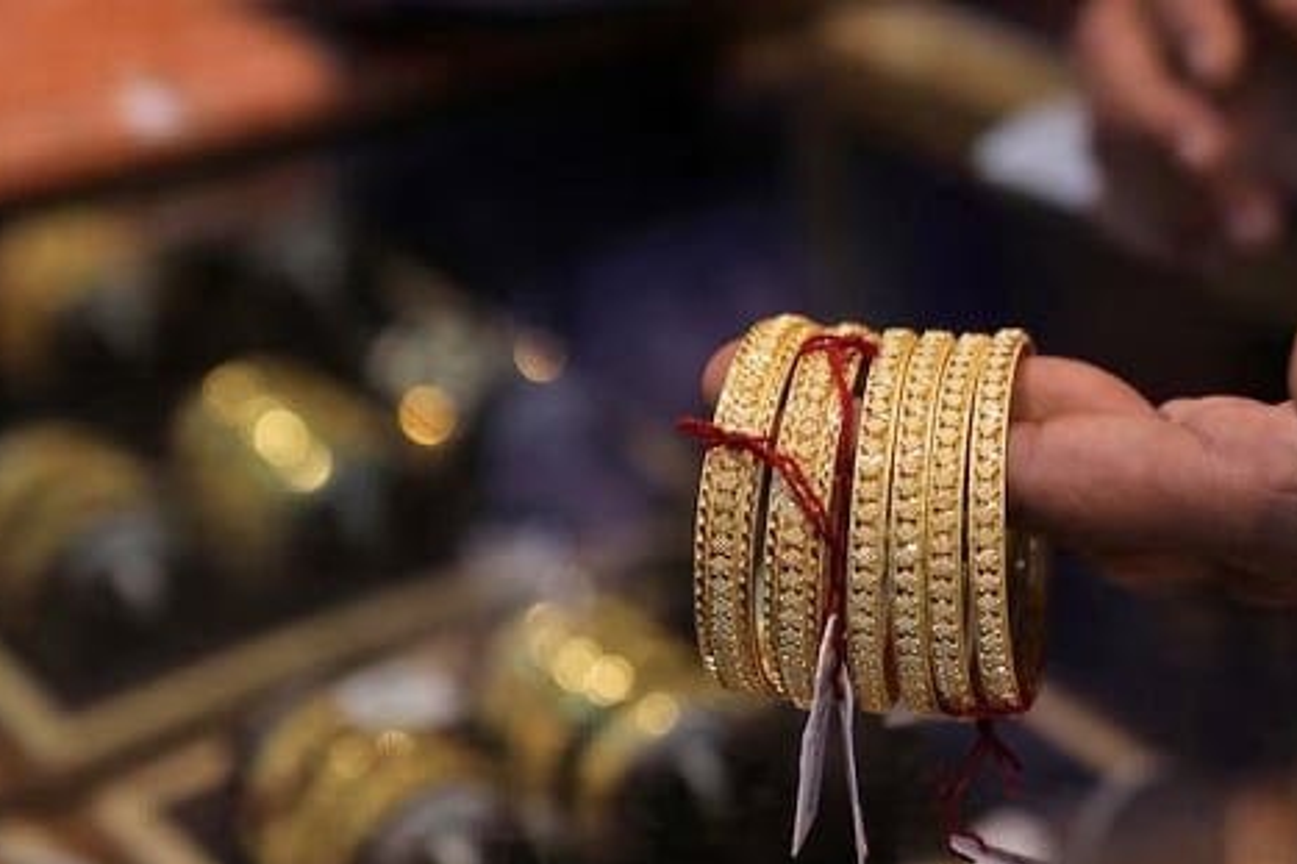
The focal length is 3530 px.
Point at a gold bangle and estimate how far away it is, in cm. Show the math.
Location: (792, 520)
Edge pixels: (784, 693), (840, 326)
Apparent span = sqrt((840 - 784)^2 + (693 - 326)^2) = 371 px
Actual span ≈ 6.2 cm
Distance = focal length * actual span / apparent span = 3530 * 6.2 / 371 = 59.0 cm
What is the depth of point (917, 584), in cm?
58.1
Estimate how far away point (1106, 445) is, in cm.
59.0
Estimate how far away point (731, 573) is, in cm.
59.5
